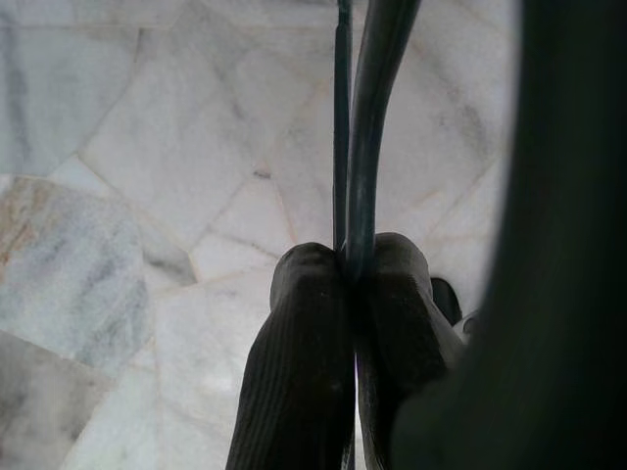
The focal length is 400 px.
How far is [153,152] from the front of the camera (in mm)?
760

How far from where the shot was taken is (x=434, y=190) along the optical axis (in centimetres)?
65.1

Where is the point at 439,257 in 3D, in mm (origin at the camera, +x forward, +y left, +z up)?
(644, -209, -35)

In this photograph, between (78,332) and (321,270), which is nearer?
(321,270)

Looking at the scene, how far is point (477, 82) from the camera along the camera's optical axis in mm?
646

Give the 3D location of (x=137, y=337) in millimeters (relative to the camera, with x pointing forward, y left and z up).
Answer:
(755, 331, -195)

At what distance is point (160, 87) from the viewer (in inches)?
30.05

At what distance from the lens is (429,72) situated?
0.661 metres

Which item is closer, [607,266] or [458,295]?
[607,266]

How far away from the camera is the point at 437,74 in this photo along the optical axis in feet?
2.160

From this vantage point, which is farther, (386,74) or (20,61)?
(20,61)

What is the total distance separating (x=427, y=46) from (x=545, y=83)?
0.666 metres

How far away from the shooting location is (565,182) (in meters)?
0.076

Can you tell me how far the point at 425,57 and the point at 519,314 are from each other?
0.687 metres

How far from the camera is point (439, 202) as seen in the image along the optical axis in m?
0.649

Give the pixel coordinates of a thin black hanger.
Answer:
[359, 117]

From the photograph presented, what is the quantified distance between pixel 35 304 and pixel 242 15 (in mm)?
703

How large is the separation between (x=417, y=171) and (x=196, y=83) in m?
0.443
